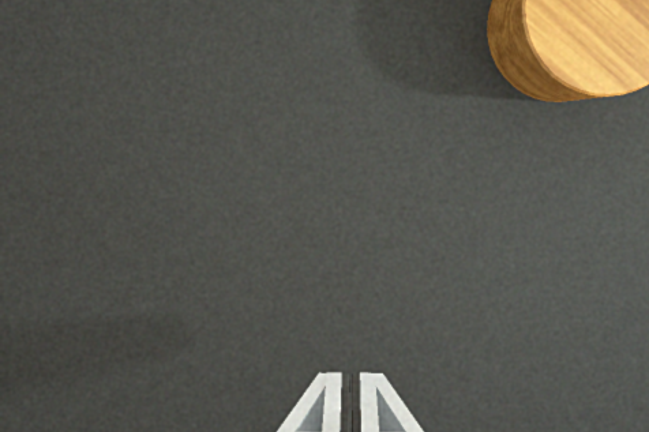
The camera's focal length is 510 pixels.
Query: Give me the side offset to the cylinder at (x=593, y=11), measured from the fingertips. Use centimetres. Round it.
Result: Right 5cm.
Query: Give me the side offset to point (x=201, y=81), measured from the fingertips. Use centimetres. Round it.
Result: Left 4cm.
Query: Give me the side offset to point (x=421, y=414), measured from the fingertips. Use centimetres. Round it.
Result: Right 2cm.
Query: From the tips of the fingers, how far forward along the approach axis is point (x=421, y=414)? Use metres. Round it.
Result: 0.03m.
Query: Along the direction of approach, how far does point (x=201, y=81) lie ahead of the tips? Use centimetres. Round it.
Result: 5cm.
